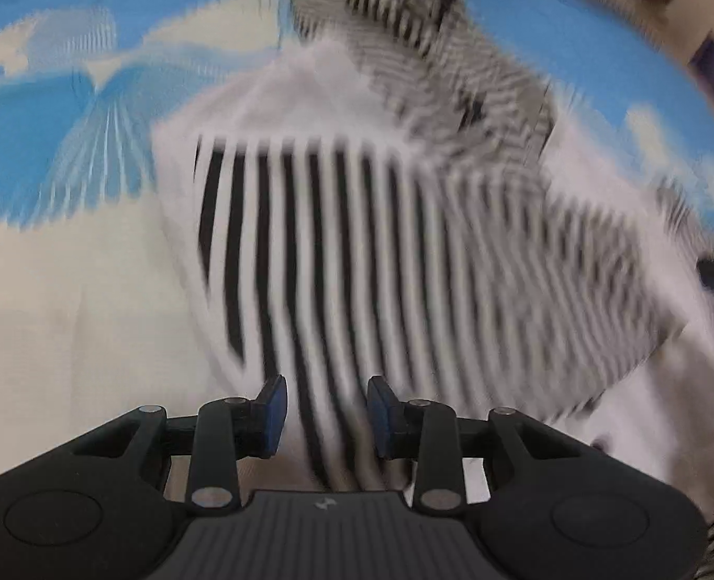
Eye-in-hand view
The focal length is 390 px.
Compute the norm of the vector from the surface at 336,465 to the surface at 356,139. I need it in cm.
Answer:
Around 20.6 centimeters.
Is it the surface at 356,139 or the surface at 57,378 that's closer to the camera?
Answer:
The surface at 57,378.
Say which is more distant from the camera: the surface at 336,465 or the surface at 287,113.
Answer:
The surface at 287,113.
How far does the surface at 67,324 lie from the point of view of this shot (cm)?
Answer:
Around 17.3 centimeters.
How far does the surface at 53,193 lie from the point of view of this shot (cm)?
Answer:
Around 19.6 centimeters.
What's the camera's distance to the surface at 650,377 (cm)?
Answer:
Around 24.8 centimeters.
